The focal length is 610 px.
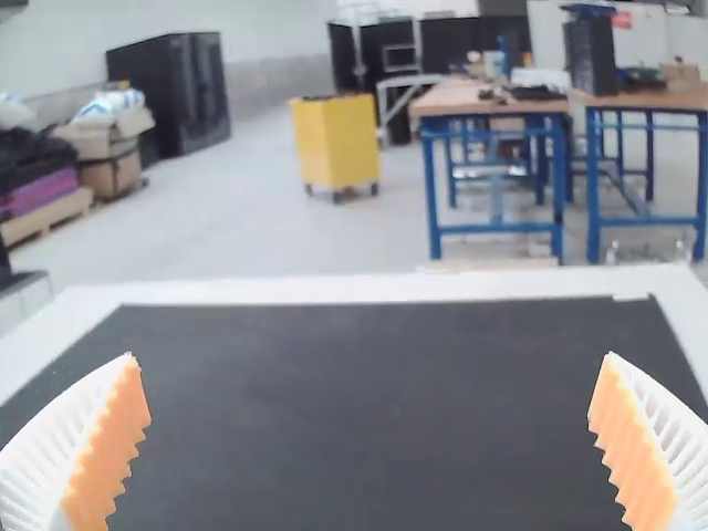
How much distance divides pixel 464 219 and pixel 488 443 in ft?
10.457

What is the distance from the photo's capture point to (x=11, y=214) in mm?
4725

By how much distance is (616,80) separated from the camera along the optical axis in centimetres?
256.8

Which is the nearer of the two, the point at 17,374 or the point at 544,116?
the point at 17,374

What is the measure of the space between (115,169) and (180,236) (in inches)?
85.10

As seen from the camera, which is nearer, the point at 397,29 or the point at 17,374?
the point at 17,374

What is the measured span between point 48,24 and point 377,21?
391.3 cm

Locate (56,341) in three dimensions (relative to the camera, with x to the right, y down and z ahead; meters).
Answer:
(-0.571, 0.117, 1.003)

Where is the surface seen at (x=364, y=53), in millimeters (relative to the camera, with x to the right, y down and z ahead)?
(23, -2548, 6494)

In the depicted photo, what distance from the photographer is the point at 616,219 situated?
288.2 cm

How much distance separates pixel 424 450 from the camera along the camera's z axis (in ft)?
2.042

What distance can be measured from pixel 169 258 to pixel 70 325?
278.3cm

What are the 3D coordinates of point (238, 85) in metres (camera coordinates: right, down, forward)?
(-1.577, -2.459, 7.289)

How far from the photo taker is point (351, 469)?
1.985 ft

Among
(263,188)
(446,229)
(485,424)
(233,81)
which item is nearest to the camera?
(485,424)

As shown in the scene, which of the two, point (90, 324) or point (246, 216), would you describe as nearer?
point (90, 324)

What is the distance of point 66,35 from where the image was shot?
5.806m

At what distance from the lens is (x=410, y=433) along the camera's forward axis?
2.148 feet

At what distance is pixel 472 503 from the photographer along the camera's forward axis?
1.739ft

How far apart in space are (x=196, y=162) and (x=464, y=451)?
6293 mm

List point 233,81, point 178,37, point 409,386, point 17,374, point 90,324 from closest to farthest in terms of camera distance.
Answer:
1. point 409,386
2. point 17,374
3. point 90,324
4. point 178,37
5. point 233,81

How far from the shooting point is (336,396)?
2.456ft

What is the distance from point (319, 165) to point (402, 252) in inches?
51.86
